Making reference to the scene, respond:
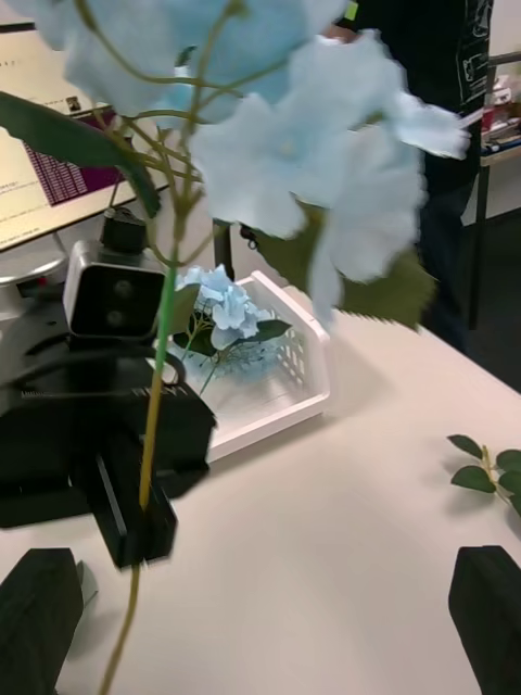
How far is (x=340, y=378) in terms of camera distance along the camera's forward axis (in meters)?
0.654

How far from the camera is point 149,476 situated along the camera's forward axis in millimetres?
178

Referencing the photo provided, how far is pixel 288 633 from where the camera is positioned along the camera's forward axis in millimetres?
385

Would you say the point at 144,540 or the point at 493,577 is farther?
the point at 144,540

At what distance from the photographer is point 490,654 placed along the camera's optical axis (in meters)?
0.086

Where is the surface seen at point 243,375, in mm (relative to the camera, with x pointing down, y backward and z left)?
(42, -691, 18)

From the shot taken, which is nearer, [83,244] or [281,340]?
[83,244]

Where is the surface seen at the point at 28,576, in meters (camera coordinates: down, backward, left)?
(0.044, -0.082, 0.044)

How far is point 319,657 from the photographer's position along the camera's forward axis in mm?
365

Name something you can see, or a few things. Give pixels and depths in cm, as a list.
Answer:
- blue flower [223, 304]: 59.4 cm

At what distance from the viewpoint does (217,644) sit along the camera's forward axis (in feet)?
1.279

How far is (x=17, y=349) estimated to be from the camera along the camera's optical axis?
0.742 ft

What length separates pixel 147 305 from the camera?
8.05 inches

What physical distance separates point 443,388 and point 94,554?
49.5 cm

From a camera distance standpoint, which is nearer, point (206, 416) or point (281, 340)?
point (206, 416)

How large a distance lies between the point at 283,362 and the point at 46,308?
0.451m

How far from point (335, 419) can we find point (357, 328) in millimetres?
224

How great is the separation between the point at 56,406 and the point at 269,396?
1.545 ft
